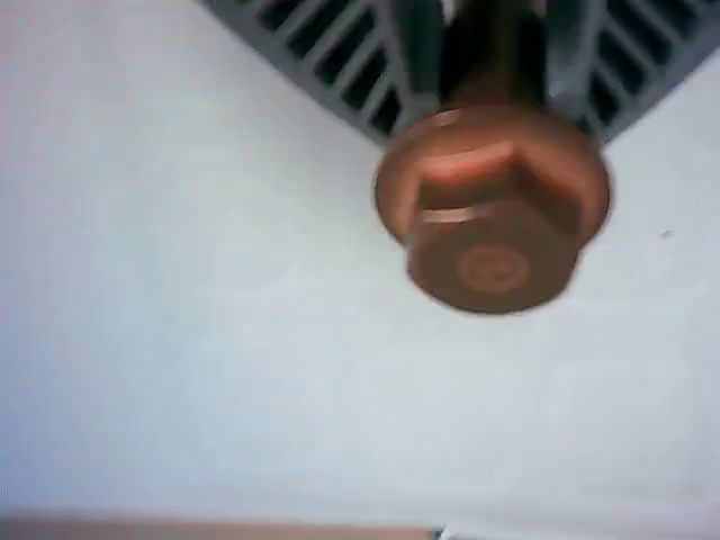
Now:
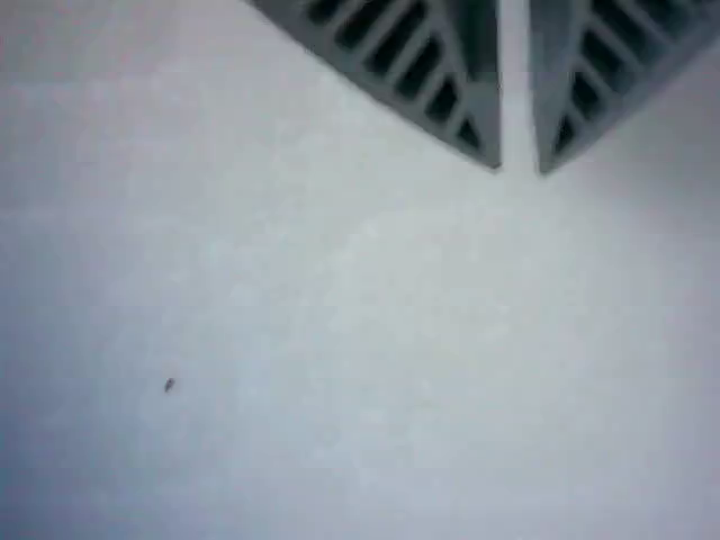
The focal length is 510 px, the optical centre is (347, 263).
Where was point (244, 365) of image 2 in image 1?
[87, 375]
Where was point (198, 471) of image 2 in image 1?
[52, 437]
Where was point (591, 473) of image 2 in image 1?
[284, 442]
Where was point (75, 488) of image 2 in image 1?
out of view
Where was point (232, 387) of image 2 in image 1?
[78, 388]
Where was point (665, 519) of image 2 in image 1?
[320, 467]
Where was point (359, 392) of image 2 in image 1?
[158, 394]
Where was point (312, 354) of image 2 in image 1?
[131, 371]
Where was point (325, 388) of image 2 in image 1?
[137, 391]
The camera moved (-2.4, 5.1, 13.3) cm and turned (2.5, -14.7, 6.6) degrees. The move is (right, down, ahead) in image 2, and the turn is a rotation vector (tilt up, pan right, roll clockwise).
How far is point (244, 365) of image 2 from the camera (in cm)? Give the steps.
Same point in image 1: (87, 375)
Lens distortion: small
Without the rotation = (87, 375) rotated by (-2.5, 14.7, -6.6) degrees = (248, 408)
Shift in y = 408 - 365 = 43 px
Pixels from centre = 408 - 263 = 145 px
Depth = (focal length * move down - pixels from centre * move ahead) / shift = (510 * 5.1 - 145 * 13.3) / 43 = (2601 - 1928.5) / 43 = 672.5 / 43 = 15.6 cm
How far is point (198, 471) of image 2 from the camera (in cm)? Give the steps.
Same point in image 1: (52, 437)
Lens distortion: small
Without the rotation = (52, 437) rotated by (-2.5, 14.7, -6.6) degrees = (224, 467)
Shift in x = 224 - 198 = 26 px
Pixels from centre = 224 - 347 = -123 px
Depth = (focal length * move right - pixels from centre * move ahead) / shift = (510 * (-2.4) - (-123) * 13.3) / 26 = (-1224 - (-1635.9)) / 26 = 411.9 / 26 = 15.8 cm
